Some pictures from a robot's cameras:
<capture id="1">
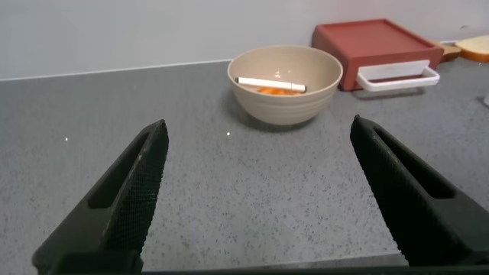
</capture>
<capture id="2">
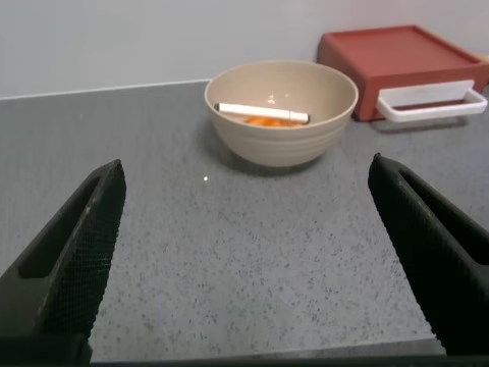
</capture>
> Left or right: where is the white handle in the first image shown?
right
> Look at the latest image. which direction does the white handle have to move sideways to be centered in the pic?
left
